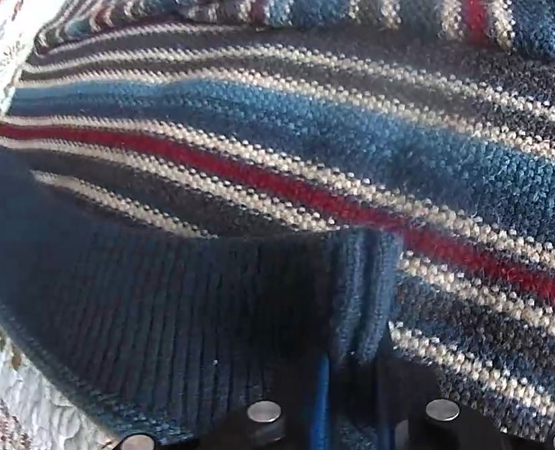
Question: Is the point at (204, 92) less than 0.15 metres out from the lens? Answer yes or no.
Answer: No

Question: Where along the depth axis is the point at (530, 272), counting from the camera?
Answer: 0.122 metres from the camera.

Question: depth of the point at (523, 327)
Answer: Around 0.118 metres.

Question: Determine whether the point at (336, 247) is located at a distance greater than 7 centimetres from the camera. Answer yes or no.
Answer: Yes

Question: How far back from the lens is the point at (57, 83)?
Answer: It's roughly 0.310 metres from the lens.

